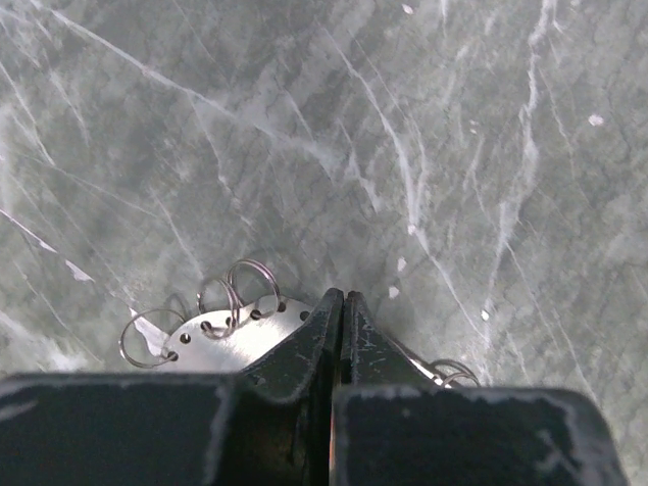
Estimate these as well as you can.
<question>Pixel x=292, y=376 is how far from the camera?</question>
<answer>around 7.9 cm</answer>
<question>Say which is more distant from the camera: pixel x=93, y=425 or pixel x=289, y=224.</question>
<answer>pixel x=289, y=224</answer>
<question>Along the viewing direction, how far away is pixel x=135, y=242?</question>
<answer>around 16.8 cm</answer>
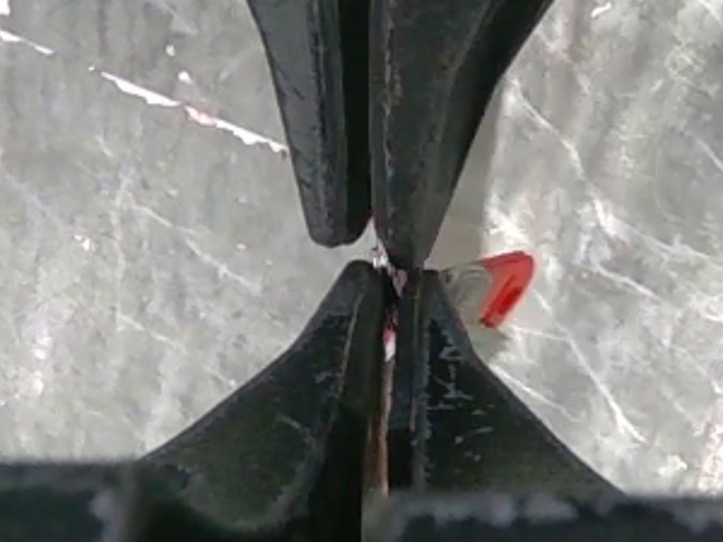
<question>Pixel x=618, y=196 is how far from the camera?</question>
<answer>around 29.1 cm</answer>
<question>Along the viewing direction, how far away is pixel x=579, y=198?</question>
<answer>around 29.3 cm</answer>
